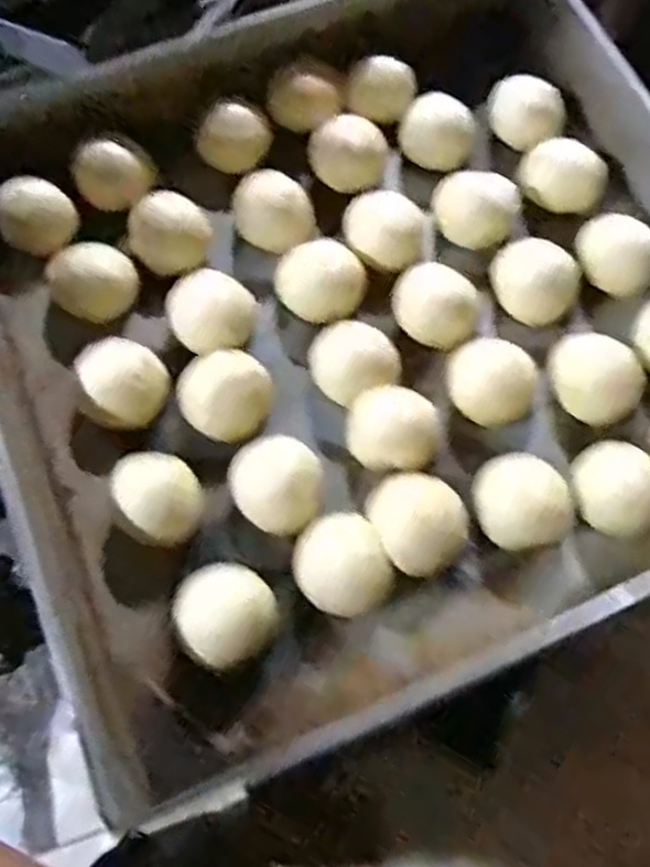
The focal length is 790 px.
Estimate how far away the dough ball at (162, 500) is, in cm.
41.3
